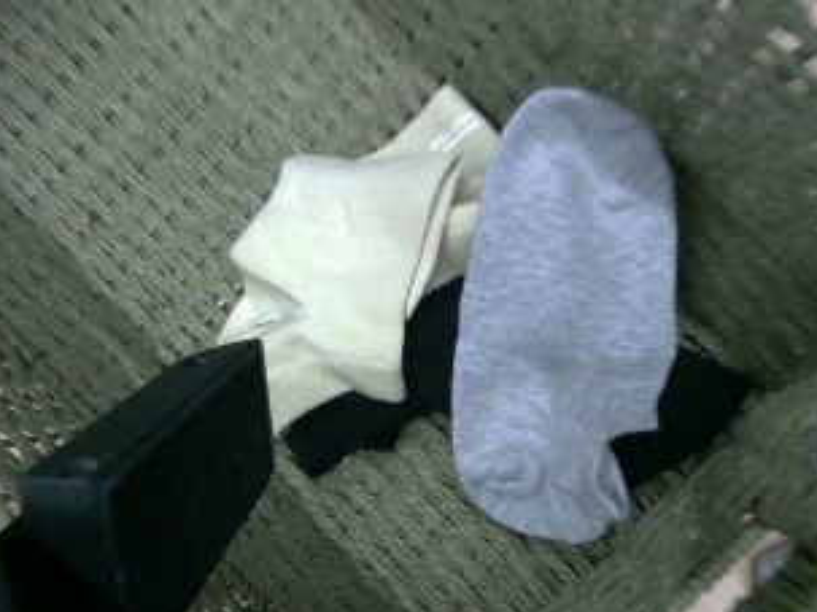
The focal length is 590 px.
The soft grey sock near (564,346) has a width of 0.071 m.
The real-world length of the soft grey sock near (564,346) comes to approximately 0.154 m.
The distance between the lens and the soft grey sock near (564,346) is 0.198 m.
